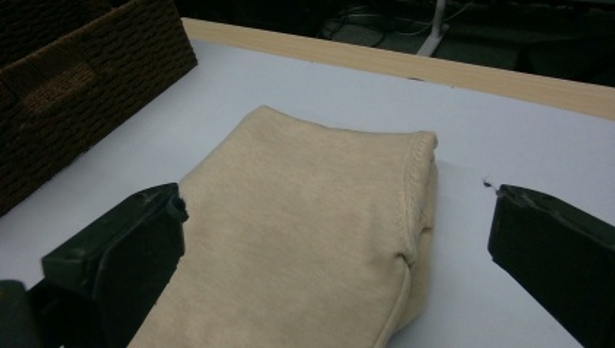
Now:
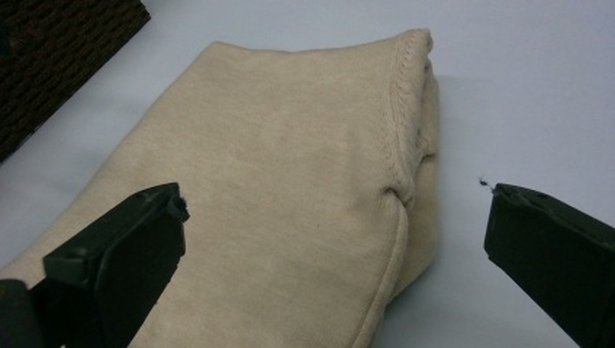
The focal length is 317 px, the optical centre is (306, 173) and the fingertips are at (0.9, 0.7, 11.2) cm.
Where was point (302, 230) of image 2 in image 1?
[330, 274]
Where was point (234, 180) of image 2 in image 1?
[279, 228]
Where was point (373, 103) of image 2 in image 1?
[391, 185]
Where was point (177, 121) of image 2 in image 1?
[234, 171]
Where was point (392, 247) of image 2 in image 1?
[398, 296]
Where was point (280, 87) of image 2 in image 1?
[318, 156]
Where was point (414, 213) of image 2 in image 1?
[414, 273]
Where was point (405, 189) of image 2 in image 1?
[410, 255]
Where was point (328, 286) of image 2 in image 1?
[348, 319]
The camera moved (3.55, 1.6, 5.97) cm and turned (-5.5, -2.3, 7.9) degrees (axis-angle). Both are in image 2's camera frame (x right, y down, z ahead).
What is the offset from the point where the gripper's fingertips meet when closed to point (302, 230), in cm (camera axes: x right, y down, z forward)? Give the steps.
Same point in image 1: (330, 274)
Lens distortion: small
Corrected for the turn = (330, 274) rotated by (5.5, 2.3, -7.9) degrees = (353, 237)
Parallax in x = 353 - 302 = 51 px
Pixels from centre = 353 - 306 = 47 px
Depth = (focal length * move right - pixels from centre * move ahead) / parallax = (317 * 3.55 - 47 * 5.97) / 51 = (1125.35 - 280.59) / 51 = 844.76 / 51 = 16.6 cm
Right of the camera = (x - centre x) * depth / focal length = (302 - 306) * 16.6 / 317 = -0.2 cm
Down from the camera = (y - centre y) * depth / focal length = (230 - 173) * 16.6 / 317 = 3.0 cm
Offset = (right, down, depth) - fingertips = (-0.2, 3.0, 16.6) - (0.9, 0.7, 11.2) = (-1.1, 2.3, 5.4) cm
Between the fingers? no
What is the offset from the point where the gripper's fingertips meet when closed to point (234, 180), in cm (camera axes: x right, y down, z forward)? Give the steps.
Same point in image 1: (279, 228)
Lens distortion: small
Corrected for the turn = (279, 228) rotated by (5.5, 2.3, -7.9) degrees = (298, 199)
Parallax in x = 298 - 234 = 64 px
Pixels from centre = 298 - 306 = -8 px
Depth = (focal length * move right - pixels from centre * move ahead) / parallax = (317 * 3.55 - (-8) * 5.97) / 64 = (1125.35 - (-47.76)) / 64 = 1173.11 / 64 = 18.3 cm
Right of the camera = (x - centre x) * depth / focal length = (234 - 306) * 18.3 / 317 = -4.2 cm
Down from the camera = (y - centre y) * depth / focal length = (180 - 173) * 18.3 / 317 = 0.4 cm
Offset = (right, down, depth) - fingertips = (-4.2, 0.4, 18.3) - (0.9, 0.7, 11.2) = (-5.1, -0.3, 7.1) cm
Between the fingers? no
